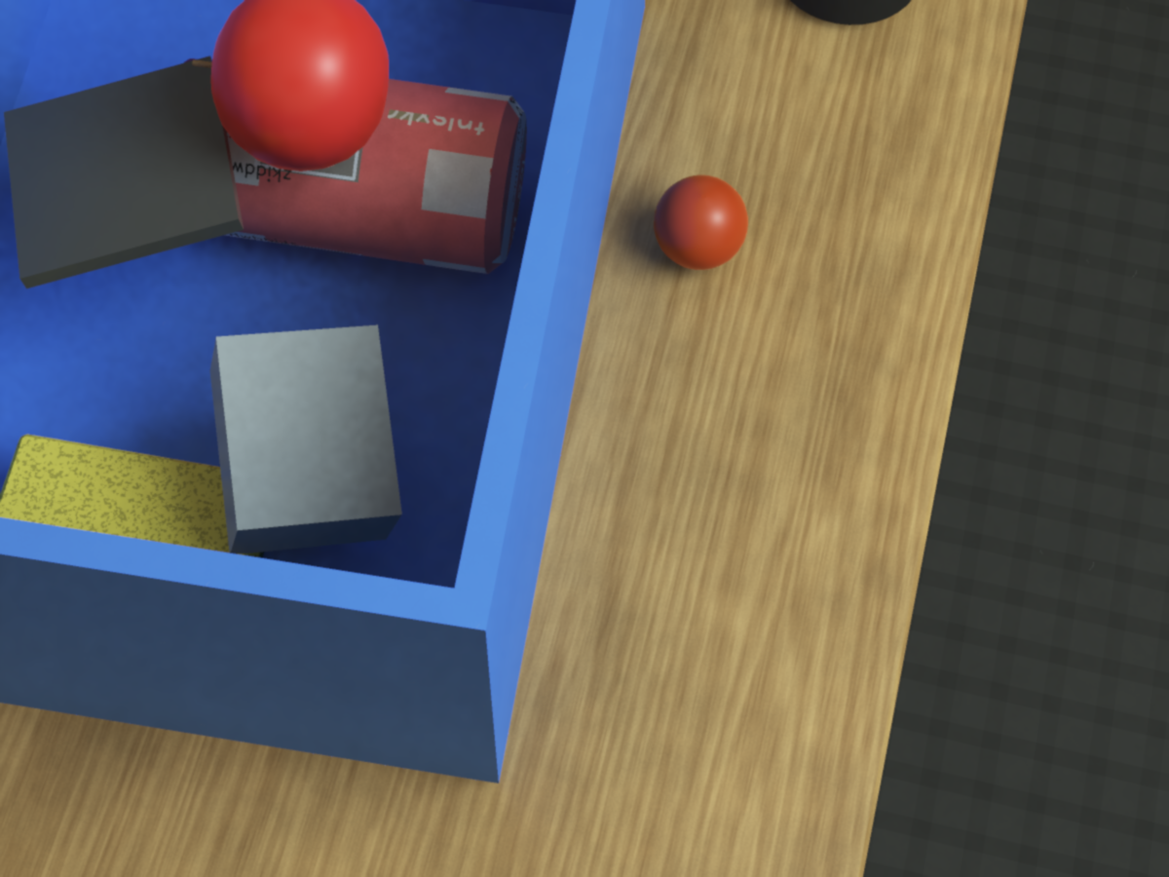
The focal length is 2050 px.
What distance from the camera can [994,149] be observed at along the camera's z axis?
97.4cm

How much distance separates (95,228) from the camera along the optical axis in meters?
0.843

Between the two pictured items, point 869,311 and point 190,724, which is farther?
point 869,311

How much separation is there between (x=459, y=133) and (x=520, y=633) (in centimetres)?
21.7

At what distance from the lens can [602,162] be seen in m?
0.885

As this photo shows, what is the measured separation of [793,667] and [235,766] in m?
0.233

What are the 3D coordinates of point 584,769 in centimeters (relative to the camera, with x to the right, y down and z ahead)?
(0.0, 13.5, 83.4)

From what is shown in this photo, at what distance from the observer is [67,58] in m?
0.987

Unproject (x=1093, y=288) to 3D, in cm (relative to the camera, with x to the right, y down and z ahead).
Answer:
(49.0, -14.4, 197.3)

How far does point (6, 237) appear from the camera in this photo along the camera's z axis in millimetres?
942

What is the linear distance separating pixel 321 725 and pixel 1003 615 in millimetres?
1125

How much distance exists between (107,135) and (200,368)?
11.1 cm

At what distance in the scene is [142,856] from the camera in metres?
0.816

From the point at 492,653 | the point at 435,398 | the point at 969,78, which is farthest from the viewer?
the point at 969,78

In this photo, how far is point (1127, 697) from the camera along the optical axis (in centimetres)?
178.7

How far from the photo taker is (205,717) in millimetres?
817

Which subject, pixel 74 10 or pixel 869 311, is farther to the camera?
pixel 74 10
